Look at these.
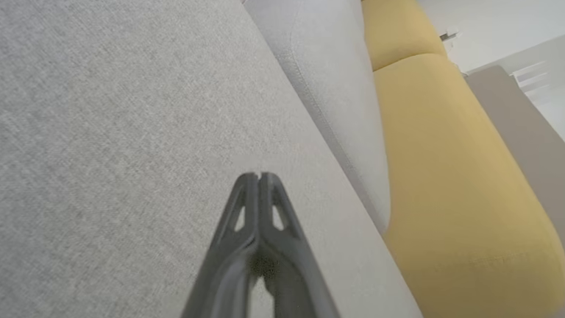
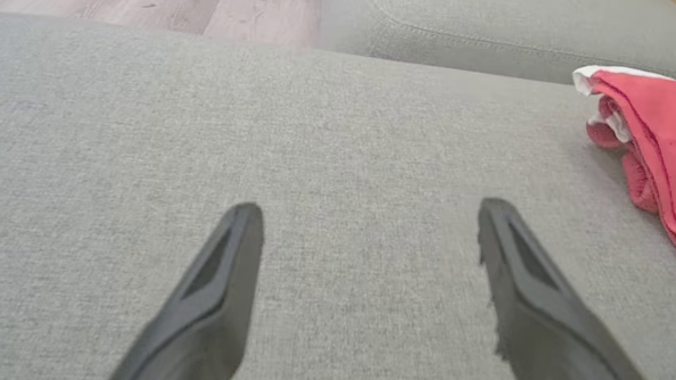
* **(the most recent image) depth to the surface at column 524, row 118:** 14.8 inches.
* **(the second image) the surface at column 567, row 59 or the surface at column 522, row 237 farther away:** The surface at column 567, row 59.
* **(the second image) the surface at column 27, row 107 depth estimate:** 12.2 inches.
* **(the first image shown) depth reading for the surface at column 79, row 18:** 6.7 inches.
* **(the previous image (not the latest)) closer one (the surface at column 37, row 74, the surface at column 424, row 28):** The surface at column 37, row 74.
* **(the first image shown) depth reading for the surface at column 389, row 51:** 71.3 inches.
